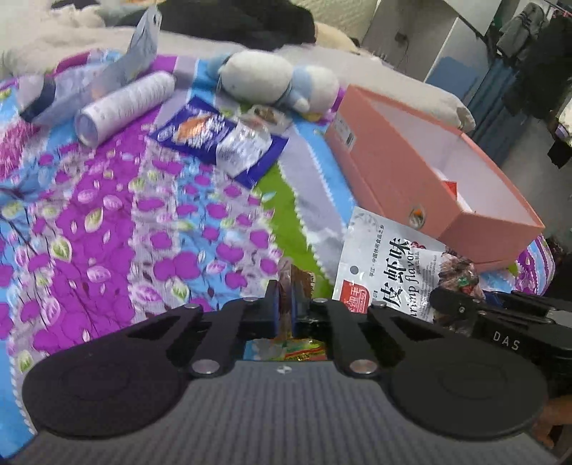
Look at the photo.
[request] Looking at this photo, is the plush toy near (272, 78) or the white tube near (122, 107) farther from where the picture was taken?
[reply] The plush toy
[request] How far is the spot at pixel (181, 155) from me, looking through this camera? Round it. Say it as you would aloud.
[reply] Thirty-three centimetres
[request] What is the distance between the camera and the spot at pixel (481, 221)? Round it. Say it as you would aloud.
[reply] Twenty-two centimetres
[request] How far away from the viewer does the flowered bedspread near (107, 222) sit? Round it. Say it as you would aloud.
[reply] Twenty-one centimetres
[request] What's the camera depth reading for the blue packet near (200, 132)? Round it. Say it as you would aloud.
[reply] Thirty-five centimetres
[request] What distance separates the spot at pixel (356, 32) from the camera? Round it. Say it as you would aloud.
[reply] One hundred sixty-four centimetres
